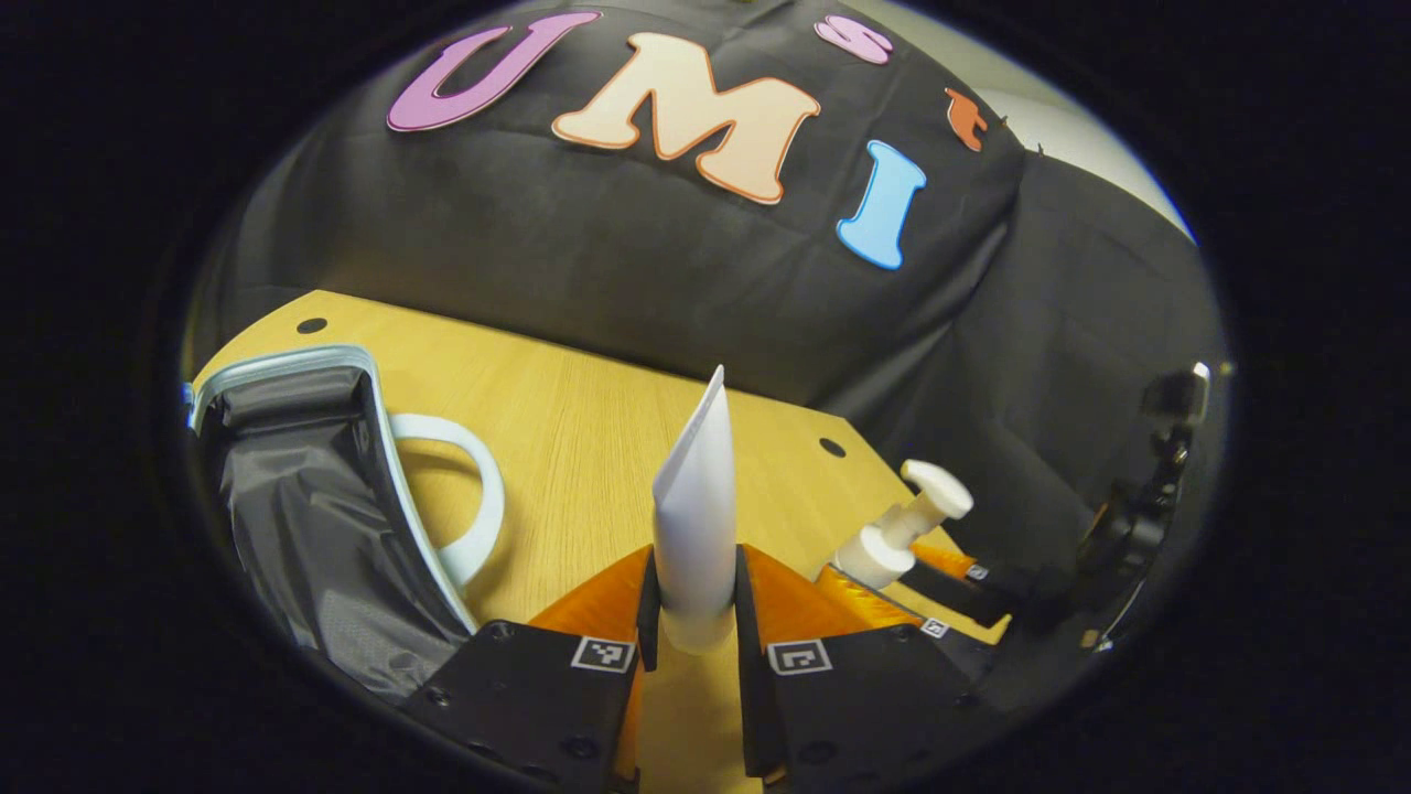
Test: the white tube at pixel column 692, row 489 width greater than 50 mm?
A. No B. Yes
A.
